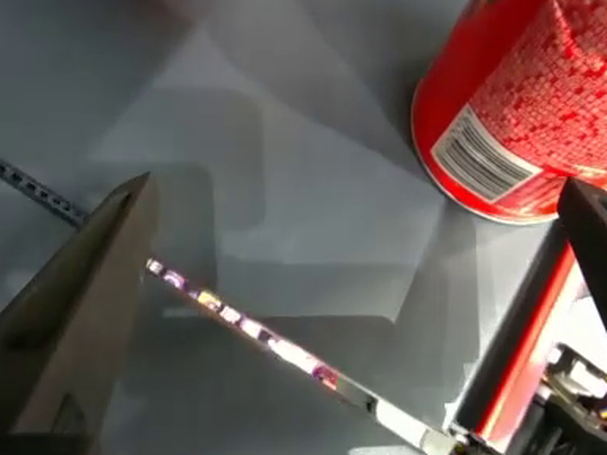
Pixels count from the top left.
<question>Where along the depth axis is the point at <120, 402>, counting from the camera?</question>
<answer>Somewhere near 6.0 in.</answer>
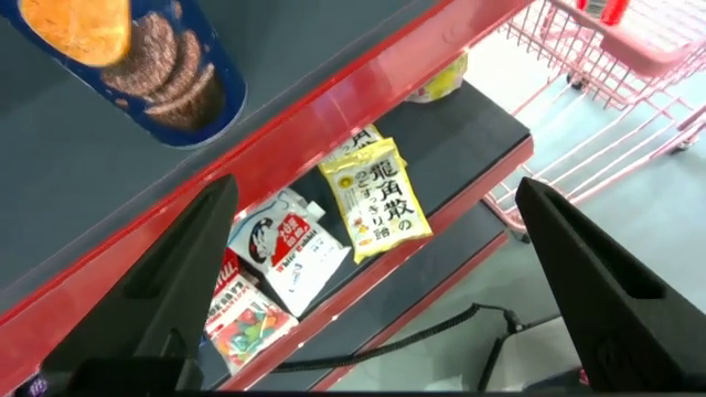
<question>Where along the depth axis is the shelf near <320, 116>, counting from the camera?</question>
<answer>Somewhere near 8.8 in.</answer>
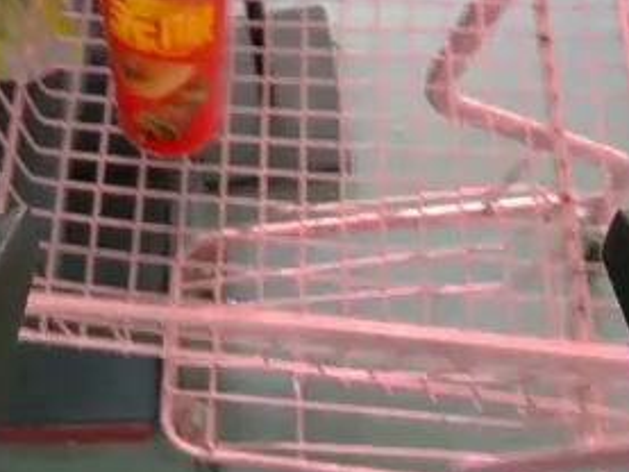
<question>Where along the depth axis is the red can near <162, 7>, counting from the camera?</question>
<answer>Somewhere near 13.6 in.</answer>
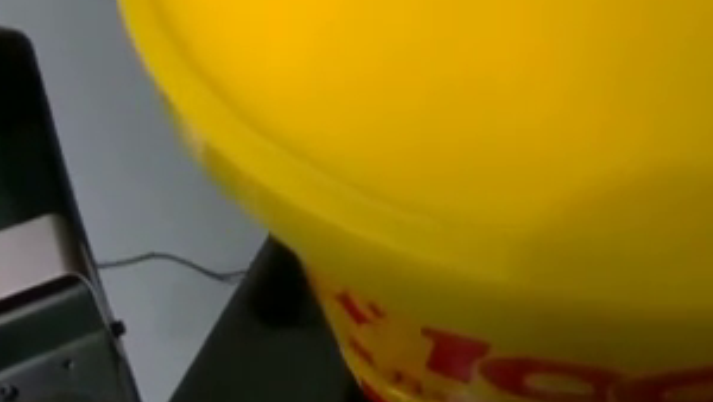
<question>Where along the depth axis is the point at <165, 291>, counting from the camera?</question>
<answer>Somewhere near 57.9 in.</answer>
